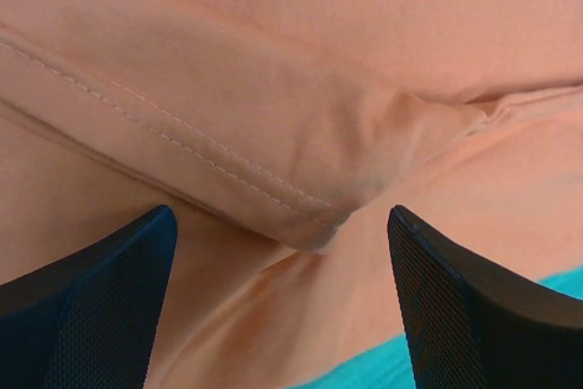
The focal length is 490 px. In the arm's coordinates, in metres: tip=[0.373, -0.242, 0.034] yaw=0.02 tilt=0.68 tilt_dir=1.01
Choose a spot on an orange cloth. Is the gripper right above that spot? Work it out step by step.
Orange cloth: pixel (279, 47)
Going straight down, the gripper lands at: (266, 203)
Offset right in the image ≈ 0.006 m
Offset up in the image ≈ 0.050 m
Image right, in the arm's axes = (cos(yaw), sin(yaw)) = (cos(0.02), sin(0.02)) = (1.000, 0.020)
Image up, in the arm's axes = (-sin(yaw), cos(yaw)) = (-0.020, 1.000)
Move = offset right * image right + offset up * image up = 0.006 * (1.000, 0.020) + 0.050 * (-0.020, 1.000) = (0.005, 0.050) m
Target = tip + move = (0.373, -0.242) + (0.005, 0.050) = (0.378, -0.192) m
Length of the move = sqrt(0.005^2 + 0.050^2) = 0.050 m
Lined up (within 0.02 m)? 0.050 >= 0.02, so no
